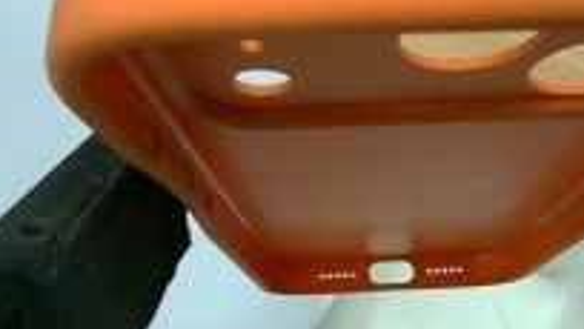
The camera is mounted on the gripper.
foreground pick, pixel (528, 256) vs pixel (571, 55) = pixel (528, 256)
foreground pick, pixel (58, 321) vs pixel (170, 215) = pixel (58, 321)
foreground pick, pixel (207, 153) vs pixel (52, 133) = pixel (207, 153)
